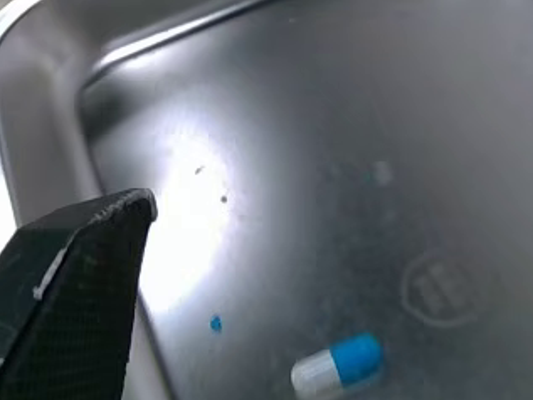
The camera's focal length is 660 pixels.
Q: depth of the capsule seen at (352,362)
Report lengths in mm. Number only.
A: 146
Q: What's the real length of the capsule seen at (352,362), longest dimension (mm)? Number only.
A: 21
